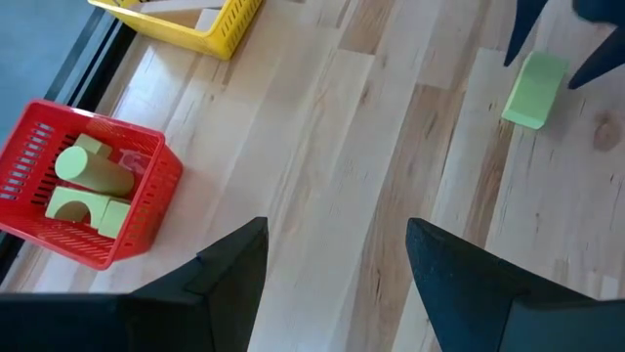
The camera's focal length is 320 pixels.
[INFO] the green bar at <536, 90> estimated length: 6.2 cm
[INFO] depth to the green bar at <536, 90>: 25.4 cm
